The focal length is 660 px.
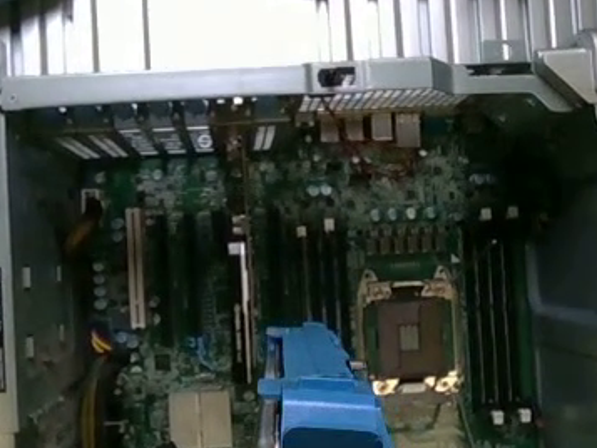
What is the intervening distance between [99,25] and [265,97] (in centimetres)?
20.6

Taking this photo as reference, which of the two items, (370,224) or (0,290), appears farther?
(370,224)

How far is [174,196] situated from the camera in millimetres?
484

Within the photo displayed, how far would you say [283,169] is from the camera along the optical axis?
0.49 meters

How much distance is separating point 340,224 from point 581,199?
15.9 centimetres

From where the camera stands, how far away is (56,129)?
37.1 centimetres

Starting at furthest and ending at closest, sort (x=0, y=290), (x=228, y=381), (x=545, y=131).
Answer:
(x=228, y=381)
(x=545, y=131)
(x=0, y=290)

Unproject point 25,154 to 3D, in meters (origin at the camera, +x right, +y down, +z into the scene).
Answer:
(-0.152, -0.039, 0.359)

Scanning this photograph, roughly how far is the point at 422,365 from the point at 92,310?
24.6 cm

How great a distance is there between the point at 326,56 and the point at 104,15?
0.573 ft

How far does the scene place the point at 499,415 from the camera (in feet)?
1.58

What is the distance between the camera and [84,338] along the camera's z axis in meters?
0.46

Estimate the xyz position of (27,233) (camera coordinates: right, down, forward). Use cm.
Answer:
(-15.0, 0.5, 35.5)

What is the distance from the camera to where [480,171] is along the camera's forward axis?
1.658ft

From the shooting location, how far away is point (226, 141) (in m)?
0.43

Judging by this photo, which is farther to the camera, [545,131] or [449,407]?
[449,407]

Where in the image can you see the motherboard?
(224,259)

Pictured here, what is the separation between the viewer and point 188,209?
1.590 ft
